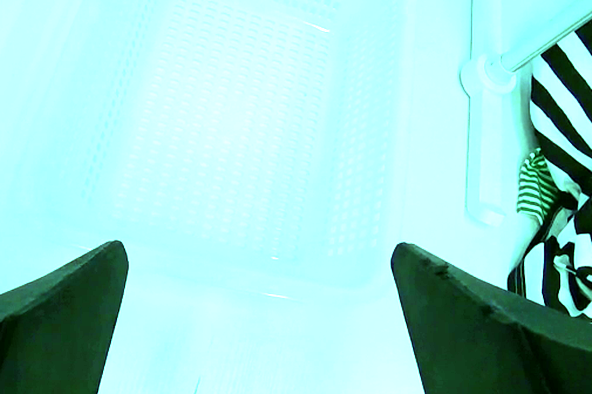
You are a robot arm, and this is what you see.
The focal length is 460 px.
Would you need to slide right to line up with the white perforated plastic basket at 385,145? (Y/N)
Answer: Y
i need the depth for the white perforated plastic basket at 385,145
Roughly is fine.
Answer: 0.37 m
